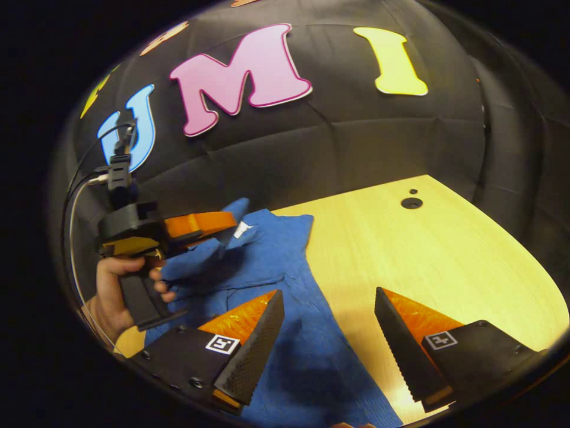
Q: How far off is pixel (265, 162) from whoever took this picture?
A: ~50cm
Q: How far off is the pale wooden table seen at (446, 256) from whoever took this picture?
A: ~21cm
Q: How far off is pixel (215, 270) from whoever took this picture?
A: ~39cm
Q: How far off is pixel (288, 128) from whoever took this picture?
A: ~43cm
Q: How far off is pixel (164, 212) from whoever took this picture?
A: ~63cm
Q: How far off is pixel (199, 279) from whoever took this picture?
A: ~38cm
